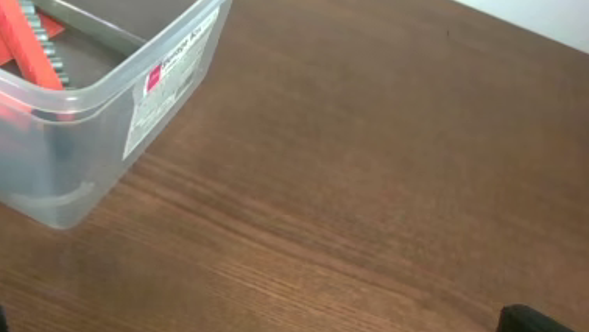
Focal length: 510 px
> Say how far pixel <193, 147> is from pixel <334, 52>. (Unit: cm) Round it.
18 centimeters
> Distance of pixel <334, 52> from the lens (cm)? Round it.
43 centimeters
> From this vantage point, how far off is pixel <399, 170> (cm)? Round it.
36 centimeters
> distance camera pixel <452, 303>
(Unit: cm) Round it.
29 centimeters
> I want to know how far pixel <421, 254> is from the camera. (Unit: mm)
311 millimeters
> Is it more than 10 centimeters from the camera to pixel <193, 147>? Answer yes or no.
Yes
